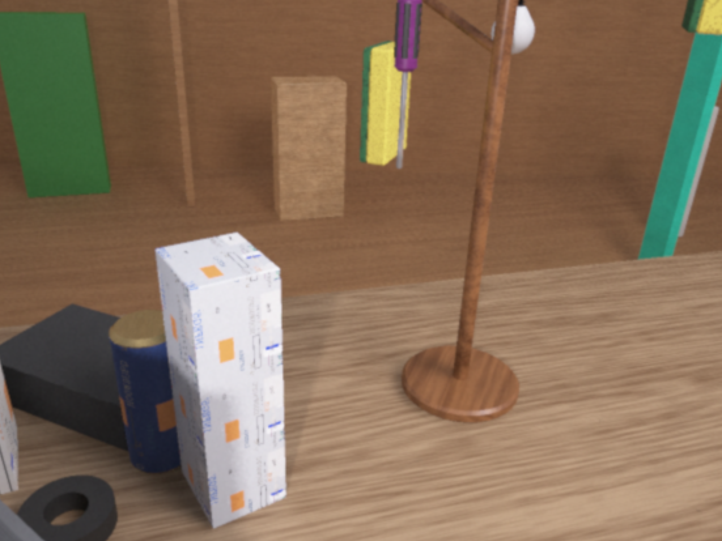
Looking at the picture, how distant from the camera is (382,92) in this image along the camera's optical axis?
53.1 centimetres

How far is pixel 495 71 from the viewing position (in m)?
0.518

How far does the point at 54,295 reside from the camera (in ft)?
7.192

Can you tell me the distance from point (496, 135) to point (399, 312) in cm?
31.3

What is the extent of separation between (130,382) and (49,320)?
0.220m

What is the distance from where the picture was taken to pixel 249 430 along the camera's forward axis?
1.535ft

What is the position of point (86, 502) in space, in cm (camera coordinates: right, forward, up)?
(-21.2, 49.1, -18.0)

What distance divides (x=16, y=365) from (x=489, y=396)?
44.7 centimetres

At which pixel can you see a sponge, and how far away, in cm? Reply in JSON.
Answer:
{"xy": [381, 105], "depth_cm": 53.6}

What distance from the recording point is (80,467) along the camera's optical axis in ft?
1.773

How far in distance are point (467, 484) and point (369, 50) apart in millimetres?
369

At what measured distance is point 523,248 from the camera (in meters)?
2.689

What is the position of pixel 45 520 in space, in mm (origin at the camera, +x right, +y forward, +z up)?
(-232, 465, -184)

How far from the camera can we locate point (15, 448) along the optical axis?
1.776 ft

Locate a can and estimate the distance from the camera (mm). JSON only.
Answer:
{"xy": [145, 391], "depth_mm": 494}

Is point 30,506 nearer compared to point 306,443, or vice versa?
point 30,506

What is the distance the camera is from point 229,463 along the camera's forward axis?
18.49 inches
